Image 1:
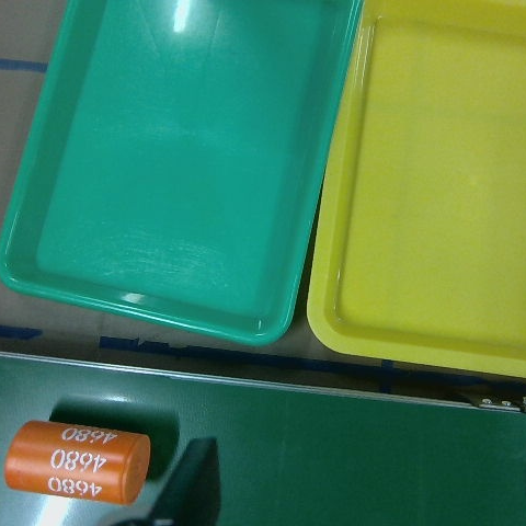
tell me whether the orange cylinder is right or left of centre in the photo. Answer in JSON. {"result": "left"}
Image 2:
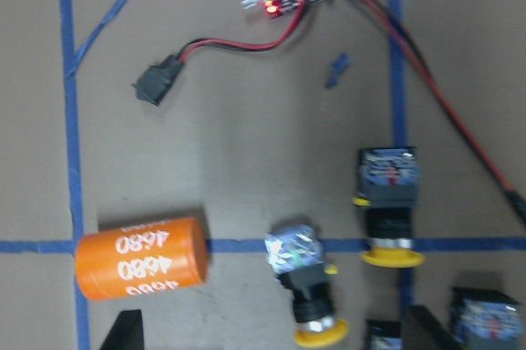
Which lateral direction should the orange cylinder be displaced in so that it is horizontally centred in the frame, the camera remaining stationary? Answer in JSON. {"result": "right"}
